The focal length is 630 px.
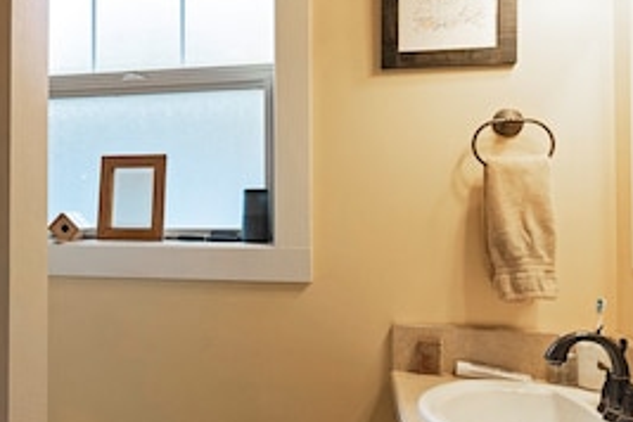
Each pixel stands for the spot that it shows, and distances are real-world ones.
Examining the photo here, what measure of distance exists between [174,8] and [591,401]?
4.79 feet

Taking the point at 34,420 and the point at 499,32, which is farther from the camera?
the point at 499,32

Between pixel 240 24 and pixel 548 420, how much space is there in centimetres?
126

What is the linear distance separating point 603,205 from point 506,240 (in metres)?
0.26

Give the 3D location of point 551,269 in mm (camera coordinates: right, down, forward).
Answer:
(520, 131, 1676)

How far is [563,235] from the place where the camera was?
5.69 ft

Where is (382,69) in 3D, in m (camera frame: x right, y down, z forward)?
(0.15, -0.37, 1.73)

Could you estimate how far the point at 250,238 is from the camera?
1.78 meters

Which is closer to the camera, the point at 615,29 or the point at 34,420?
the point at 34,420

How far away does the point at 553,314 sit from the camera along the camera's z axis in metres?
1.73

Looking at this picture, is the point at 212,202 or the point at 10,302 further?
the point at 212,202

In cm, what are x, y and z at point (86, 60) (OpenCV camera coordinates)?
(-72, -48, 187)

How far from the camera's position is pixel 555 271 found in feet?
5.63

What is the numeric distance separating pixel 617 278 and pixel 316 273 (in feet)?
2.28

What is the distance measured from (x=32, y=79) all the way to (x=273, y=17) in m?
1.05

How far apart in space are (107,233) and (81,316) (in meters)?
0.25

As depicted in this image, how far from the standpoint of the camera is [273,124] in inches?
71.8

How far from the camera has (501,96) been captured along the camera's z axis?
1.72 m

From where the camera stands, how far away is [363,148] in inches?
68.1

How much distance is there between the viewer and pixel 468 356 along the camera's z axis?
1706 mm

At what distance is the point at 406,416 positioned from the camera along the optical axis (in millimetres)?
1378
